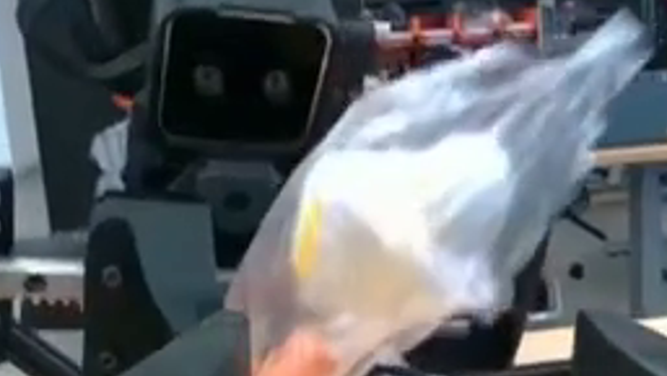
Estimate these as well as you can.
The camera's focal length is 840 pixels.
Distance of the point at column 634, row 289 from the lens?
[A] 107 inches
[B] 205 inches
[A] 107 inches
distance camera the point at column 167, row 255
[A] 18 inches
[B] 38 inches
[C] 83 inches
[D] 8 inches
[D] 8 inches
Give me the depth of the point at column 188, row 27.
[A] 18 inches
[B] 4 inches
[C] 2 inches
[D] 9 inches
[D] 9 inches
From where the camera sits, does the point at column 201, row 309 lie nearer than the point at column 190, row 102?
[A] Yes
[B] No
[A] Yes
The point at column 66, row 286 or the point at column 629, row 374, which one's closer?
[A] the point at column 66, row 286
[B] the point at column 629, row 374
[B] the point at column 629, row 374
